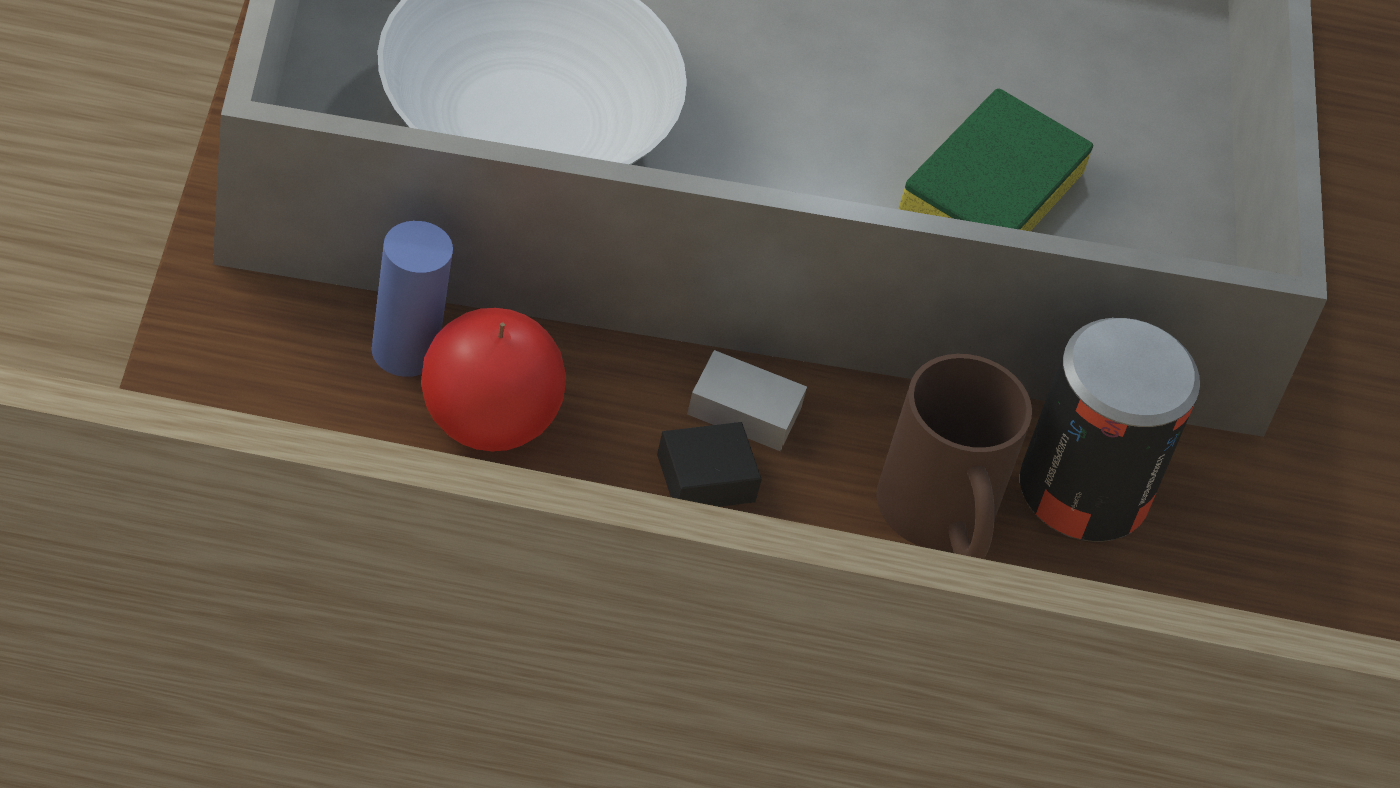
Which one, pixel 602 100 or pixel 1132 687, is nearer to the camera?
pixel 1132 687

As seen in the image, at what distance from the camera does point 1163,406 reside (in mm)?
1689

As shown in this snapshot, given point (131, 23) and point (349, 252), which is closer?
point (349, 252)

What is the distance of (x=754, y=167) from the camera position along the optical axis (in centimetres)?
190.3

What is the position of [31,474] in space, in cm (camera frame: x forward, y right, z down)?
(135.7, -28.1, 3.4)

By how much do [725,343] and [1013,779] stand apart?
444mm

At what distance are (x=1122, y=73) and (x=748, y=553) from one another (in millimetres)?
757

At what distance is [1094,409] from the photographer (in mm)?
1686

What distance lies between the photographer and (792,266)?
69.20 inches

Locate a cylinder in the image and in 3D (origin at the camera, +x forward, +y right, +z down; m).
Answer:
[410,296], at (1.715, -0.154, -0.052)

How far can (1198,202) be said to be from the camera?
1.940m

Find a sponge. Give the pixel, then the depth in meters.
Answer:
(999, 167), 1.897 meters

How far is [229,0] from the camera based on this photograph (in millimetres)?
2997

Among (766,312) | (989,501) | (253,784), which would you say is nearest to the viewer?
(253,784)

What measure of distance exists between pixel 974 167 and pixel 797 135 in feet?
0.359

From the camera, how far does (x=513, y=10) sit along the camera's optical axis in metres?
1.922

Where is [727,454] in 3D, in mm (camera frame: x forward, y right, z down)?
(1738, 15, 33)

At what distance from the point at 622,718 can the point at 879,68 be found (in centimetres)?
65.1

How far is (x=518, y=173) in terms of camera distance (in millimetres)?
1720
